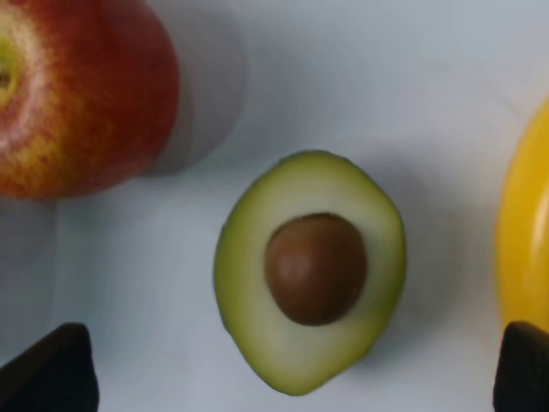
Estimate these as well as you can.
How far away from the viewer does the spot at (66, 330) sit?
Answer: 116 mm.
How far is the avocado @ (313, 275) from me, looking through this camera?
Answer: Maybe 162 mm.
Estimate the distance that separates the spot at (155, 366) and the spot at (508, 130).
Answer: They're about 181 mm apart.
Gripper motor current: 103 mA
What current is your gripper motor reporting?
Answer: 103 mA
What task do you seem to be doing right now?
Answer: Probably reaching to pick up a piece of produce
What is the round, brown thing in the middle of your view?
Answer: An avocado pit
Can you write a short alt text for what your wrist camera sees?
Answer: A halved avocado lies on a white surface between a red and yellow apple and a smooth yellow object, with dark gripper tips at the lower corners.
